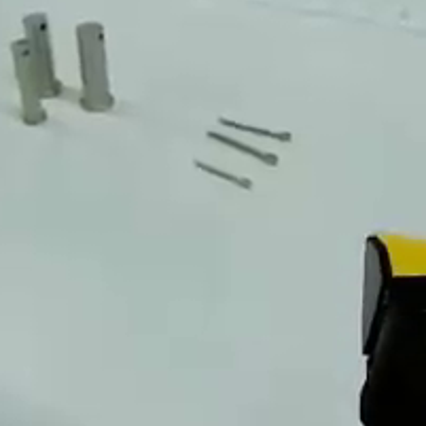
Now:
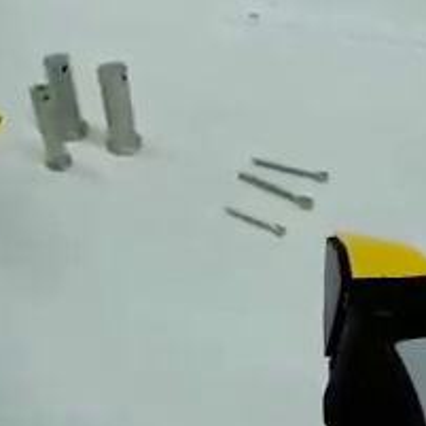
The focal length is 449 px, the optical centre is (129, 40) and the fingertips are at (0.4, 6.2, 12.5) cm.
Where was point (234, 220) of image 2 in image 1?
[202, 173]
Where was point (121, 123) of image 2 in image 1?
[96, 82]
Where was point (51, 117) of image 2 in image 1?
[29, 73]
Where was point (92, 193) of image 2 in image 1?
[66, 146]
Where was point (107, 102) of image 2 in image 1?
[83, 61]
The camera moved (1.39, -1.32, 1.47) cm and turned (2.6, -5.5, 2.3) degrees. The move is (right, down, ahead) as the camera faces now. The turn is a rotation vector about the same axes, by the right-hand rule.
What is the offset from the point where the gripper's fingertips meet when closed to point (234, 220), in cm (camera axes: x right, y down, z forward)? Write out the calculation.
Match in image 1: (202, 173)
Lens distortion: too large to triangulate
Depth ≈ 23.9 cm
Right of the camera ≈ 6.1 cm
Down from the camera ≈ 10.4 cm
From the fingertips = (right, down, depth) − fingertips = (6.1, 10.4, 23.9) − (0.4, 6.2, 12.5) = (5.7, 4.2, 11.4) cm
Would the fingertips close on that exact spot? no
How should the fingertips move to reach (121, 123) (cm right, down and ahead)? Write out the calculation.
Match in image 1: (96, 82)
Lens distortion: small
Without the rotation = (96, 82) rotated by (-2.6, 5.5, -2.3) degrees = (141, 103)
Parallax in x = 141 − 121 = 20 px
Pixels from centre = 141 − 129 = 12 px
Depth = (focal length × move right − pixels from centre × move ahead) / parallax = (449 × 1.39 − 12 × 1.47) / 20 = (624.11 − 17.64) / 20 = 606.47 / 20 = 30.3 cm
Right of the camera = (x − centre x) × depth / focal length = (121 − 129) × 30.3 / 449 = -0.5 cm
Down from the camera = (y − centre y) × depth / focal length = (123 − 40) × 30.3 / 449 = 5.6 cm
From the fingertips = (right, down, depth) − fingertips = (-0.5, 5.6, 30.3) − (0.4, 6.2, 12.5) = (-0.9, -0.6, 17.8) cm
Would the fingertips close on that exact spot? no
